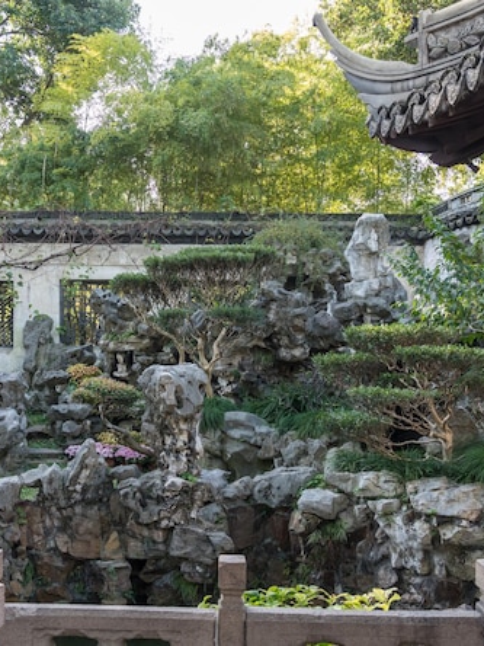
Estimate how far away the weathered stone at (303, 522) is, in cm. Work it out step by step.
Edge pixels: (289, 521), (323, 521)
Real size: about 33.1 cm
Size in the image = 323 - 289 = 34 px
Focal length: about 730 px
Depth = focal length * real size / size in the image = 730 * 33.1 / 34 = 710.7 cm
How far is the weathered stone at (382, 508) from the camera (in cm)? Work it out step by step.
Edge pixels: (369, 509), (402, 504)
Real size: about 29.6 cm
Size in the image = sqrt((402 - 369)^2 + (509 - 504)^2) = 33 px
Depth = focal length * real size / size in the image = 730 * 29.6 / 33 = 654.8 cm
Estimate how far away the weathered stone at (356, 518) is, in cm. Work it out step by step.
Edge pixels: (341, 526), (370, 510)
Real size: about 30.3 cm
Size in the image = sqrt((370 - 341)^2 + (526 - 510)^2) = 33 px
Depth = focal length * real size / size in the image = 730 * 30.3 / 33 = 670.3 cm
